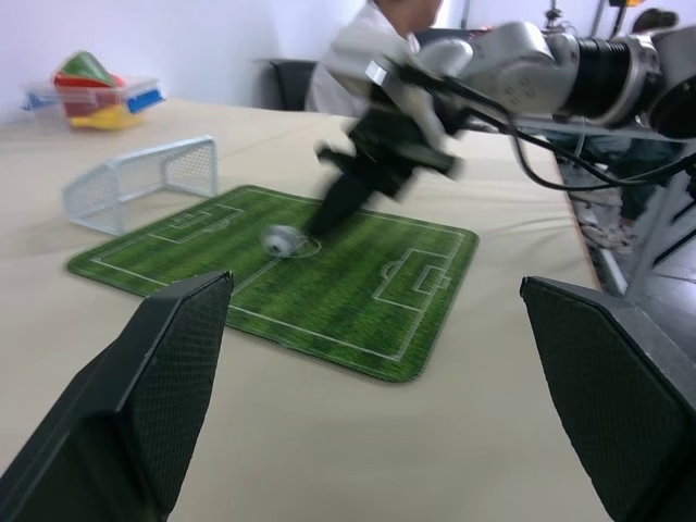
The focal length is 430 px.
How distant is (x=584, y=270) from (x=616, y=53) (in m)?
0.153

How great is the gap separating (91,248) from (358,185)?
19.4cm

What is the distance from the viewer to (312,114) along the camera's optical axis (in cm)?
84.4

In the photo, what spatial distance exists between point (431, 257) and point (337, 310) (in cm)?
9.8

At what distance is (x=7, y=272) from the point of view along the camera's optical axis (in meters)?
0.268

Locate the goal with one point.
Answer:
(136,179)

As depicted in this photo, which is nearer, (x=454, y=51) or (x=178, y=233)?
(x=454, y=51)

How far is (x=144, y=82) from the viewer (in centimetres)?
68.4

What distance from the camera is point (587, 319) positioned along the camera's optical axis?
0.250 feet

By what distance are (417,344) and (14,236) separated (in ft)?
0.996

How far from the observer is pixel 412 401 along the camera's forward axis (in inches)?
7.30

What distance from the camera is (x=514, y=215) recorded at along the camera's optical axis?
0.396 meters

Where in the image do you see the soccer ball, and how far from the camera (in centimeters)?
(281, 240), 29.5 centimeters

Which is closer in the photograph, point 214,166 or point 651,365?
point 651,365

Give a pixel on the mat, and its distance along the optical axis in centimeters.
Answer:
[359, 327], 22.9 centimeters

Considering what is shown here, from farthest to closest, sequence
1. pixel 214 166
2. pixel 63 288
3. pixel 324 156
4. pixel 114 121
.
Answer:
pixel 114 121
pixel 214 166
pixel 324 156
pixel 63 288

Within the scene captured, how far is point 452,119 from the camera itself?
0.306m

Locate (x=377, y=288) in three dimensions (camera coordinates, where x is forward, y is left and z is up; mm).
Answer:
(265, -18, -16)

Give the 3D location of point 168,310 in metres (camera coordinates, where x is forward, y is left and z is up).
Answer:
(0.072, 0.030, -0.008)

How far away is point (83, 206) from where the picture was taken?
33.5 cm
